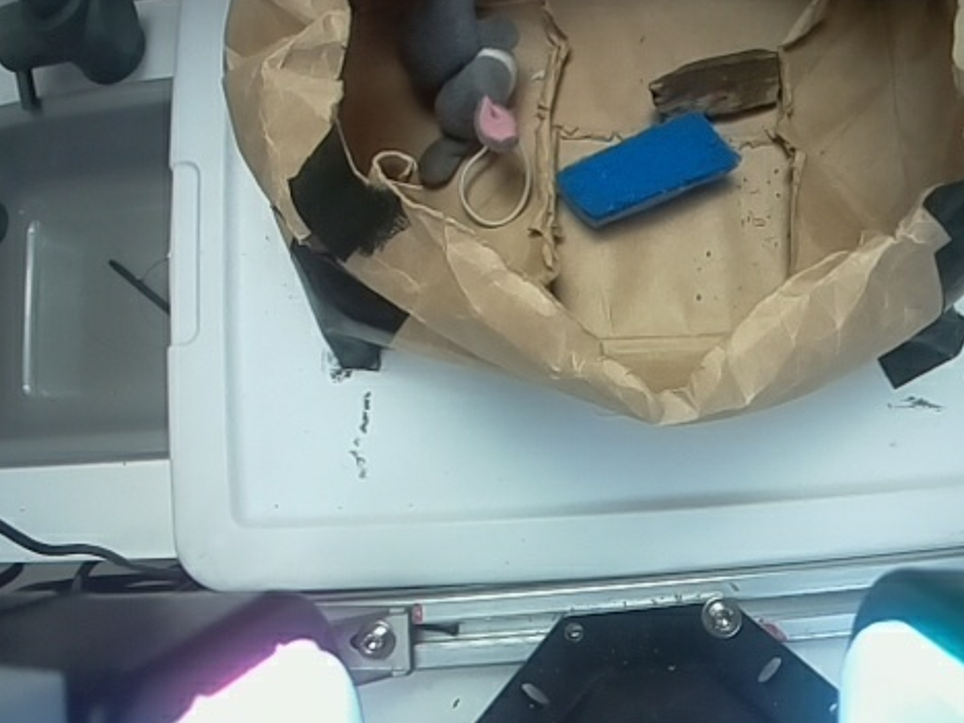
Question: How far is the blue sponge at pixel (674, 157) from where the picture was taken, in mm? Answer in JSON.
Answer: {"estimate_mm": 281}

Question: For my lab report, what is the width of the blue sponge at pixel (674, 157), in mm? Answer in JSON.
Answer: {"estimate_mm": 29}

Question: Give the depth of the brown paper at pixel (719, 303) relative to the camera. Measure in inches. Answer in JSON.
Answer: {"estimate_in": 11.5}

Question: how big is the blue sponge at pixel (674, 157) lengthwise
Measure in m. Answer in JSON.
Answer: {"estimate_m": 0.069}

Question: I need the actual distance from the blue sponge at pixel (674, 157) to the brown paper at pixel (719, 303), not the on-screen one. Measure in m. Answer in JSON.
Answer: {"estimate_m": 0.064}

